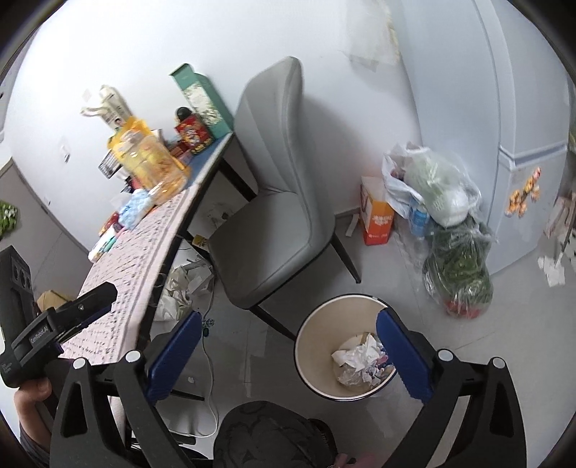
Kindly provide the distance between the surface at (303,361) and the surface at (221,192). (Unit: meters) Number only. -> 0.907
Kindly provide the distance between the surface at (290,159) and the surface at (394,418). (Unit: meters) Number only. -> 0.884
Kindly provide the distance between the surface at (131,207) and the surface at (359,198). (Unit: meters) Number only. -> 0.994
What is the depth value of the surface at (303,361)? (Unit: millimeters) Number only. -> 457
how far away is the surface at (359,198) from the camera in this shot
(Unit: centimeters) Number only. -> 106.5
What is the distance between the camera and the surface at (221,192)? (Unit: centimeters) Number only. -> 107.8
